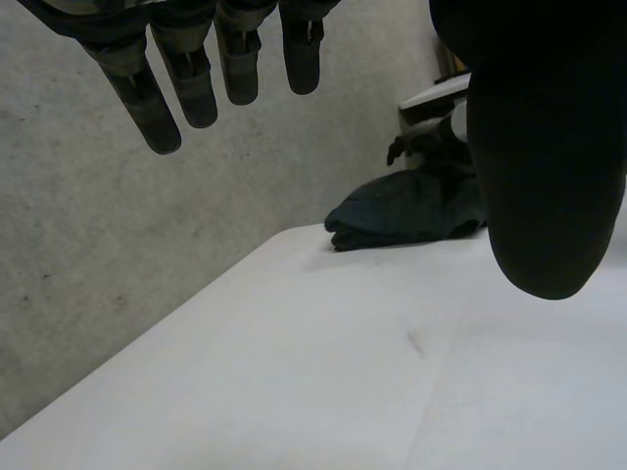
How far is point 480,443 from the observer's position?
0.872 ft

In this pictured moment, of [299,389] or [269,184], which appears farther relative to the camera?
[269,184]

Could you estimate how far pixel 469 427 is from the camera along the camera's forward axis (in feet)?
0.920

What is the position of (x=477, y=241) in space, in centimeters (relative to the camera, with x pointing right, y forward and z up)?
(23.1, 54.3, -0.4)

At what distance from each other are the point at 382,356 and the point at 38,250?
52.8 centimetres

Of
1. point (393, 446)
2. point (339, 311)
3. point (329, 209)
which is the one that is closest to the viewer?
point (393, 446)

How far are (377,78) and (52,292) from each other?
4.578 ft

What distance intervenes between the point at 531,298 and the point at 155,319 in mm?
612

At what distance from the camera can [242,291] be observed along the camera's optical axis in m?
0.697

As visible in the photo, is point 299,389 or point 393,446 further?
point 299,389

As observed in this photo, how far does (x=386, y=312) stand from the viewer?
46.1 cm

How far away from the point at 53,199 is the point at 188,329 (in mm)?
293

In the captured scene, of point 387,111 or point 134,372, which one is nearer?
point 134,372

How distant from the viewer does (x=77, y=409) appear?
20.20 inches

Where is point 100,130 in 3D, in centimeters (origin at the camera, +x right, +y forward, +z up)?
(-37.1, 66.2, 18.7)

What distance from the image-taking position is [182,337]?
1.989ft

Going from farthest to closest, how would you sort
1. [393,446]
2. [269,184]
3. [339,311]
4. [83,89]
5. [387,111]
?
[387,111] → [269,184] → [83,89] → [339,311] → [393,446]

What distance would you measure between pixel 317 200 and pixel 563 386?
36.11 inches

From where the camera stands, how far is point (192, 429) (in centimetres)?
38.7

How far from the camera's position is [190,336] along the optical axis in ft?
1.951

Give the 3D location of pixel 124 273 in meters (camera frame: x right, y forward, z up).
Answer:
(-0.333, 0.673, -0.062)

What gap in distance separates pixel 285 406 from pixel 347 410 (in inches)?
2.61

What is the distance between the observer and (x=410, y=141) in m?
0.699
